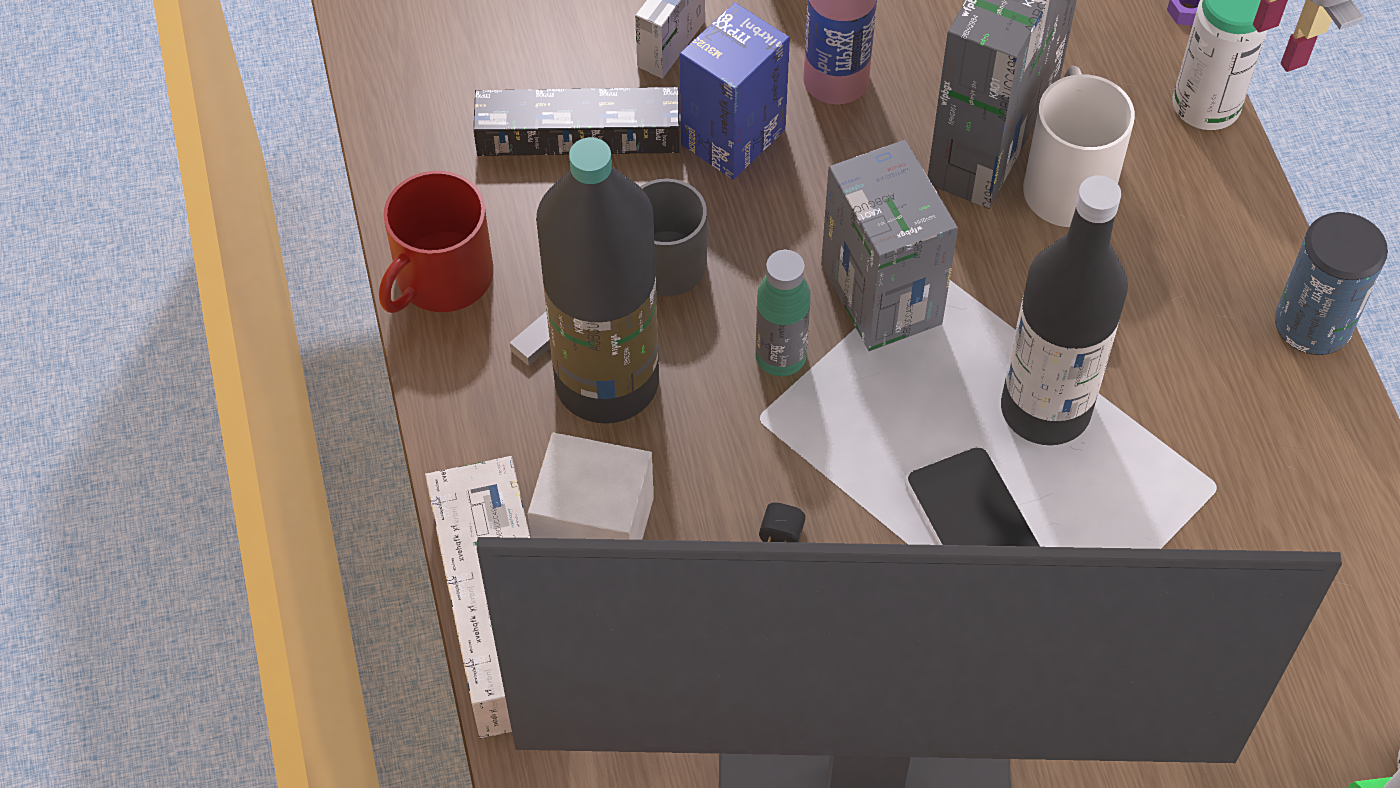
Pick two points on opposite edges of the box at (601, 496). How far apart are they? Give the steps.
True span: about 9.2 cm
Opposite edges: (537, 484), (650, 506)
Apparent span = sqrt((650 - 537)^2 + (506 - 484)^2) = 115 px
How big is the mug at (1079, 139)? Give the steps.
True span: about 13.2 cm
Opposite edges: (1057, 224), (1096, 76)
Apparent span = sqrt((1096 - 1057)^2 + (224 - 76)^2) = 153 px
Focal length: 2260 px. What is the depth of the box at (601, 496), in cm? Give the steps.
Distance from the camera = focal length * true span / apparent span = 2260 * 9.2 / 115 = 180.8 cm
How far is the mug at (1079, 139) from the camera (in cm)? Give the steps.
Distance from the camera = focal length * true span / apparent span = 2260 * 13.2 / 153 = 195.0 cm
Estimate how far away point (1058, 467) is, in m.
1.85
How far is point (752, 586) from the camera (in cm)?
136.7
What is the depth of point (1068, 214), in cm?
196.0
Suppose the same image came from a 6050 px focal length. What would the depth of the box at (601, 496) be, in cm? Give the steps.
Distance from the camera = focal length * true span / apparent span = 6050 * 9.2 / 115 = 484.0 cm
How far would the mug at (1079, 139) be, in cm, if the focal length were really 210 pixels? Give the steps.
Distance from the camera = focal length * true span / apparent span = 210 * 13.2 / 153 = 18.1 cm
